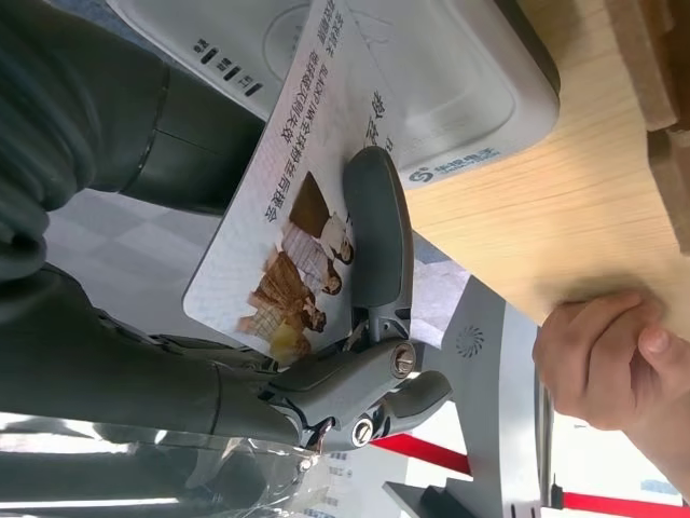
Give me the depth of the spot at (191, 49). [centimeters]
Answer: 14.1
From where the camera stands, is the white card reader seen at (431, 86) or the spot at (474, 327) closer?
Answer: white card reader seen at (431, 86)
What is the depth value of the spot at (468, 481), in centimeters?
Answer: 112.3
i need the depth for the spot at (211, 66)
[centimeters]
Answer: 14.6
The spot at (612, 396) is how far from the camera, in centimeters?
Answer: 27.5
